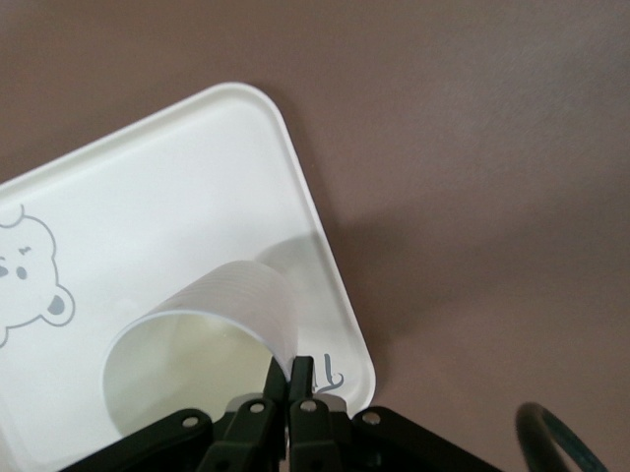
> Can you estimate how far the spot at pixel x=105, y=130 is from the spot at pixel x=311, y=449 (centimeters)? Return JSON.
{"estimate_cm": 24.1}
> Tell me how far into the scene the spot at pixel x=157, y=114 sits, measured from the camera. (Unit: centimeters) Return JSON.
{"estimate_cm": 23.2}
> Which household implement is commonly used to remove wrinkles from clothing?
An iron.
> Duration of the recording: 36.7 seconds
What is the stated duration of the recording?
36.7 seconds.
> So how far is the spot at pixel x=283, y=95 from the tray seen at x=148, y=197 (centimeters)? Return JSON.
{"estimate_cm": 10.8}
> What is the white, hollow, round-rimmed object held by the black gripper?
A white cup.
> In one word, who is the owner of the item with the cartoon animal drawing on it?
Unknown.
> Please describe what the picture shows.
A black robotic gripper is grasping a white cup over a white tray with a cartoon animal drawing, which rests on a brown surface.
